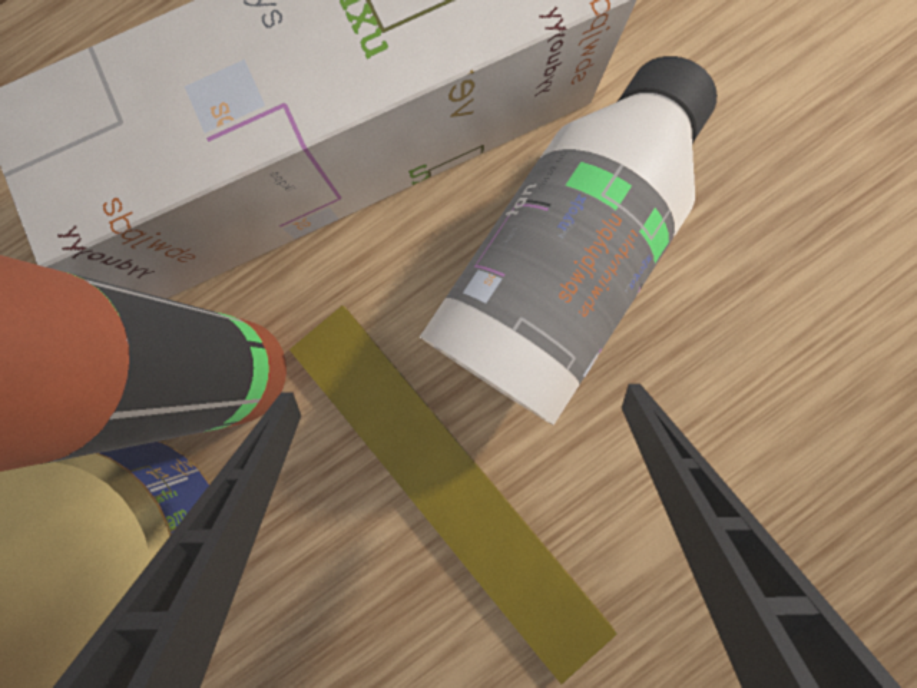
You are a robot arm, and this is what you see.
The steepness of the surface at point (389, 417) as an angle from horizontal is 0°.
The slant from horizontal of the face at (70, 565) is 0°.
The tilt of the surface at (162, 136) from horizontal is 0°.
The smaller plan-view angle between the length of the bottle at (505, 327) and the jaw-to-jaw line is 55°.
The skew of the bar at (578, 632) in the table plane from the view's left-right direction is 50°.
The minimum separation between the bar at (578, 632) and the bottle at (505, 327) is 0.7 inches.
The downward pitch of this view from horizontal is 85°.
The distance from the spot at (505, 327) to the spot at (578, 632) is 4.7 inches.
